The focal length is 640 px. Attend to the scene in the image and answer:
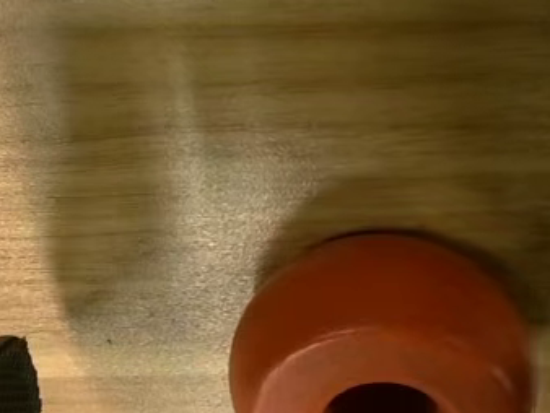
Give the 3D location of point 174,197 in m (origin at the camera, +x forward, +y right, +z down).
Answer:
(0.094, -0.014, -0.001)

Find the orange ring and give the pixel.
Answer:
(383, 342)

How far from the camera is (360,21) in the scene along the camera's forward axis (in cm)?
7.6

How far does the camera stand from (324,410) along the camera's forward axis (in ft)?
0.291

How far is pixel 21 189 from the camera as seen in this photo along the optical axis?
0.096 meters

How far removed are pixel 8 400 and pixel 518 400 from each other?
0.208 ft

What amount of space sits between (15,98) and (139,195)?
0.069 feet

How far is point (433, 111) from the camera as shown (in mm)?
81

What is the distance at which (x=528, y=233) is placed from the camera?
9.0 centimetres

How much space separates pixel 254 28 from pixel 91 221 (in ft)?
0.130

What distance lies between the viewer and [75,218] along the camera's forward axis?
98mm

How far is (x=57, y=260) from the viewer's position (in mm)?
103

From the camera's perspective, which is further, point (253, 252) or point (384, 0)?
point (253, 252)

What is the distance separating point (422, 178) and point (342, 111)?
1.5 cm

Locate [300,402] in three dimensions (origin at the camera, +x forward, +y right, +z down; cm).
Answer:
(8.5, 0.3, 2.6)

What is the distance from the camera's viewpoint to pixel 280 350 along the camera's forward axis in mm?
83
